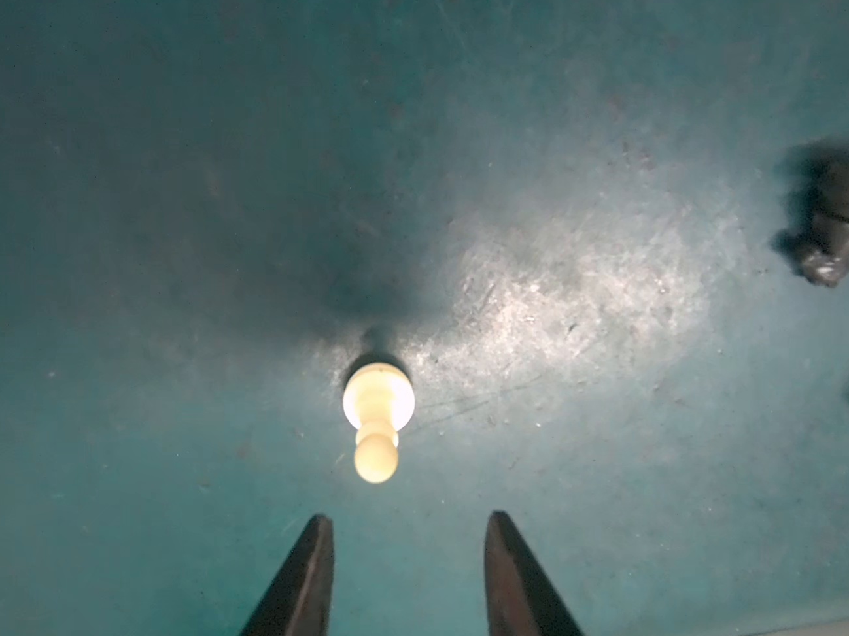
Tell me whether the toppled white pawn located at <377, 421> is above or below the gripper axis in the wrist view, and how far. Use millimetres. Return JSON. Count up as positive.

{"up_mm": 7}

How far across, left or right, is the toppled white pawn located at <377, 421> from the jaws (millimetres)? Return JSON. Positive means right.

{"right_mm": -8}

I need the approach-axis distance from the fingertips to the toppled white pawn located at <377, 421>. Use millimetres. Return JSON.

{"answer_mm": 30}

